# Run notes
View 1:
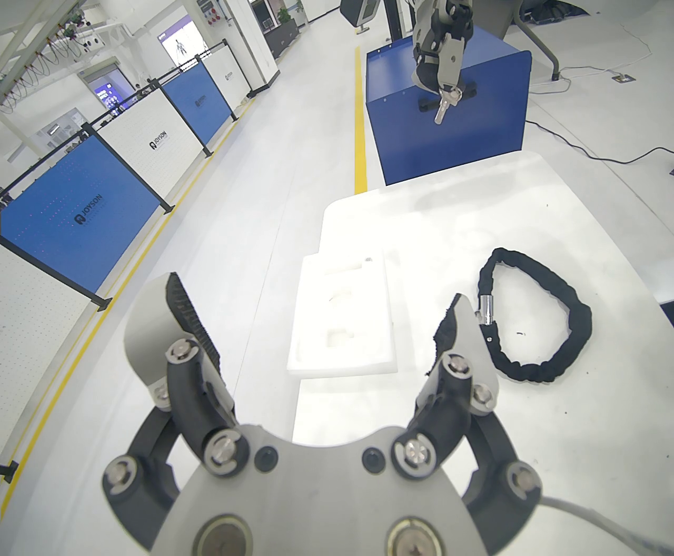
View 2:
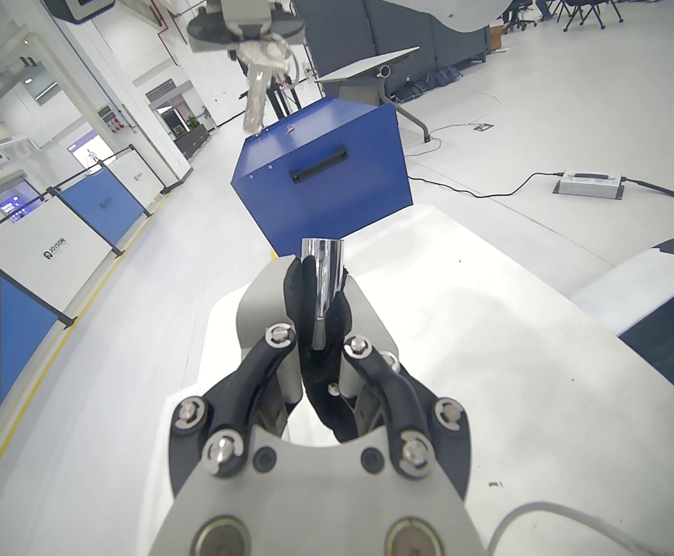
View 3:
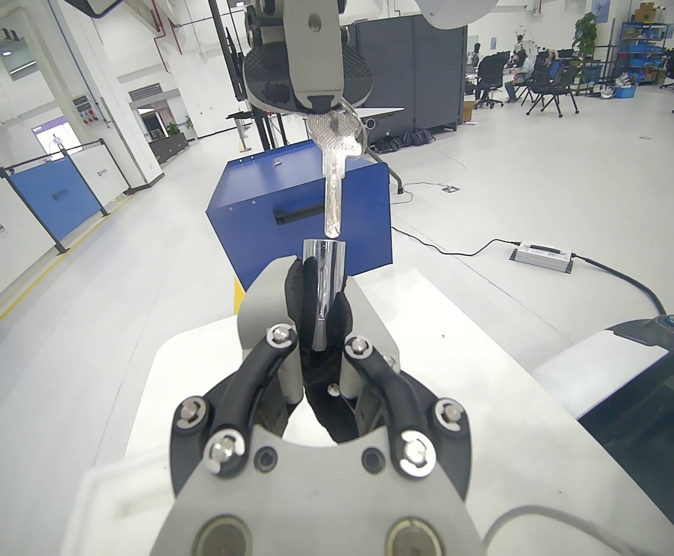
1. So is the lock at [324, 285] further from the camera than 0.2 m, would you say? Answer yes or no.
no
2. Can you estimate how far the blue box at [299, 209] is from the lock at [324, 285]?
~0.45 m
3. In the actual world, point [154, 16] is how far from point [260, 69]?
~8.48 m
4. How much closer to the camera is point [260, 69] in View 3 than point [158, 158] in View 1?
3.10 m
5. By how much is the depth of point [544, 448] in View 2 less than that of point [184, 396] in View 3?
0.20 m
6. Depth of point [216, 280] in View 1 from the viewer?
~1.89 m
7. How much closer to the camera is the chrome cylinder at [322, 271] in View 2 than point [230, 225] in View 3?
0.43 m
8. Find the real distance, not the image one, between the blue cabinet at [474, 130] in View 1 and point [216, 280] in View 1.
~1.77 m
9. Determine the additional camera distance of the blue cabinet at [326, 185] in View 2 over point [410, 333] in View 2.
~0.23 m
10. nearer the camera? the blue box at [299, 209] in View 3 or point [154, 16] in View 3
the blue box at [299, 209] in View 3
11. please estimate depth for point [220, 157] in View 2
~5.63 m
